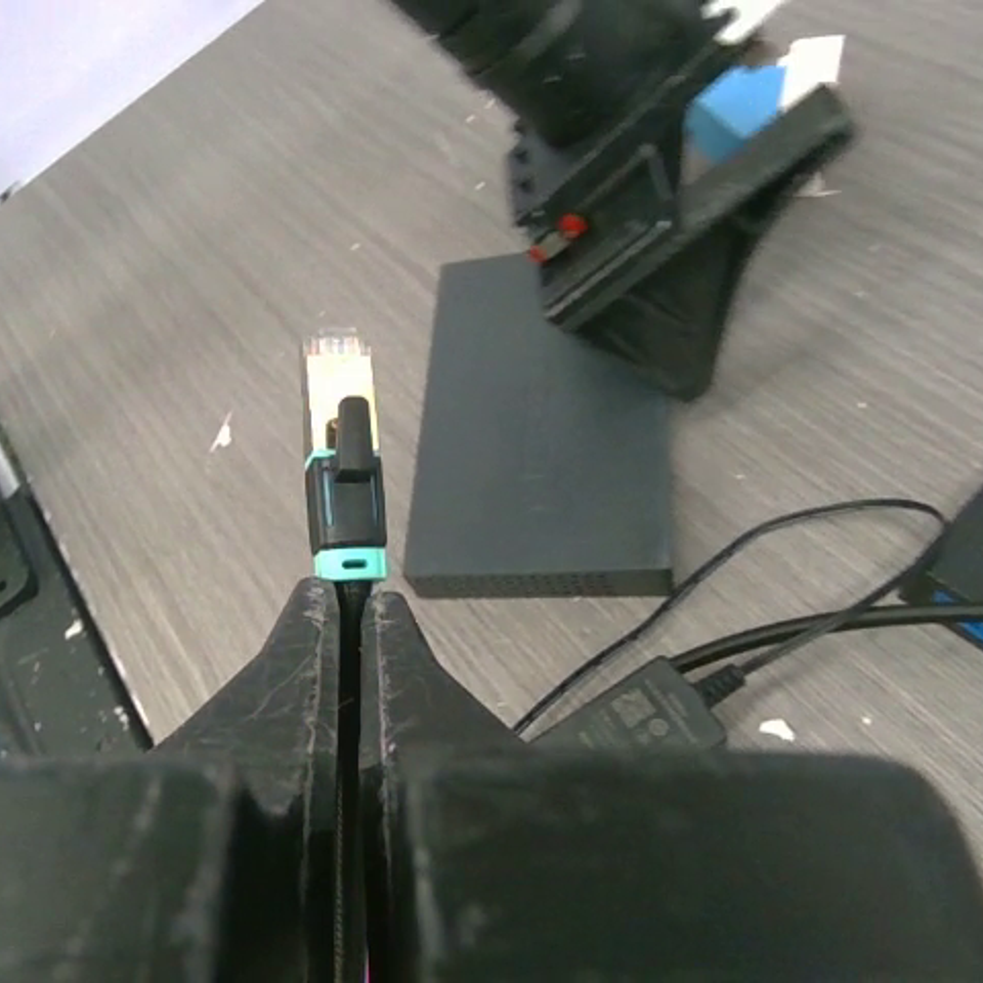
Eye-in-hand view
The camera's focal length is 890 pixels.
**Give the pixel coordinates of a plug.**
(343, 441)

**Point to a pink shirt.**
No pink shirt in view.

